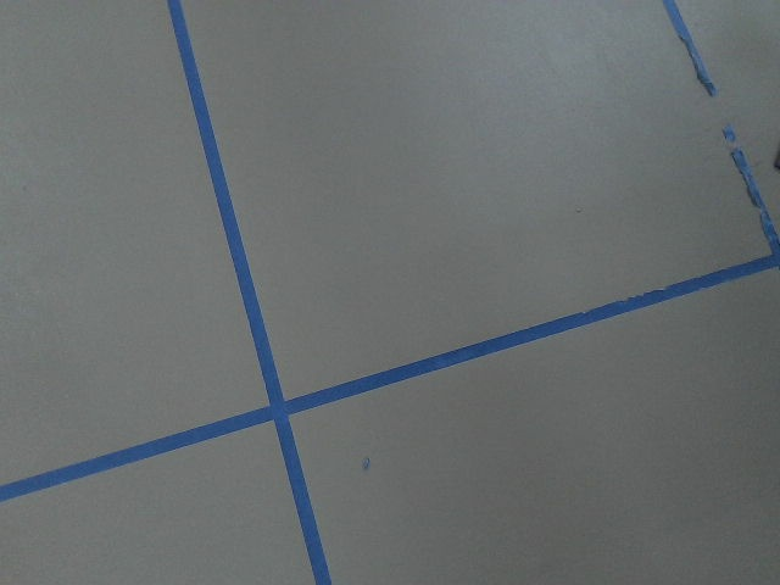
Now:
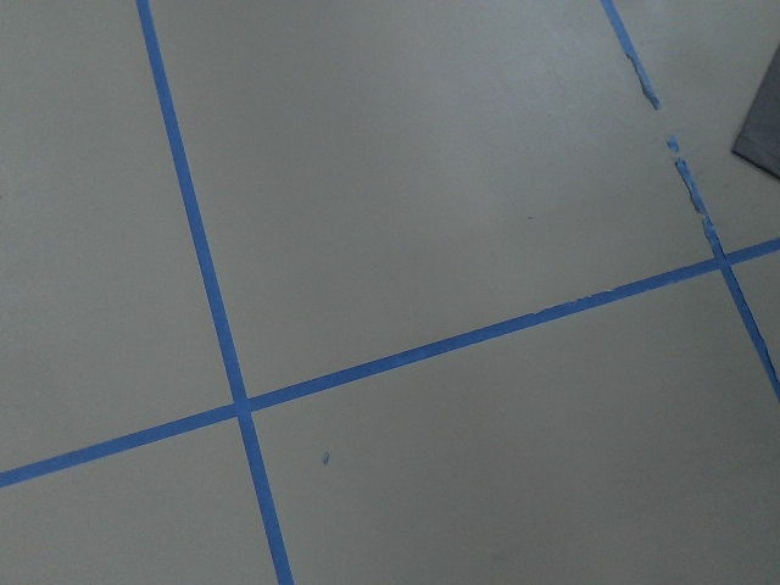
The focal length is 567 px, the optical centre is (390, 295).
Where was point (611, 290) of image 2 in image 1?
[663, 288]
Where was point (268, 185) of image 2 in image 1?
[303, 177]
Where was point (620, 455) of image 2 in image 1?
[673, 462]
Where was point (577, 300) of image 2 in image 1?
[627, 299]
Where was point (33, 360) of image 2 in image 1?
[62, 359]
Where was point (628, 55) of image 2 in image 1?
[681, 37]
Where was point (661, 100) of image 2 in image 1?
[716, 86]
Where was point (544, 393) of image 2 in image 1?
[593, 396]
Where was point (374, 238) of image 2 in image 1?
[415, 232]
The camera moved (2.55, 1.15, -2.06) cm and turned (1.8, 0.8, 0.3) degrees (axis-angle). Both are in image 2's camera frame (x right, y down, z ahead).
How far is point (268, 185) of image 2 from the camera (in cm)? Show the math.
In image 1: (303, 177)
Lens distortion: small
Corrected for the turn = (303, 177) rotated by (-1.8, -0.8, -0.3) degrees = (295, 196)
Shift in x = 295 - 268 = 27 px
Pixels from centre = 295 - 390 = -95 px
Depth = (focal length * move right - pixels from centre * move ahead) / shift = (567 * 2.55 - (-95) * (-2.06)) / 27 = (1445.85 - 195.7) / 27 = 1250.15 / 27 = 46.3 cm
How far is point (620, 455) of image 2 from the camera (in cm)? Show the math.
In image 1: (673, 462)
Lens distortion: small
Corrected for the turn = (673, 462) rotated by (-1.8, -0.8, -0.3) degrees = (667, 479)
Shift in x = 667 - 620 = 47 px
Pixels from centre = 667 - 390 = 277 px
Depth = (focal length * move right - pixels from centre * move ahead) / shift = (567 * 2.55 - 277 * (-2.06)) / 47 = (1445.85 - (-570.62)) / 47 = 2016.47 / 47 = 42.9 cm
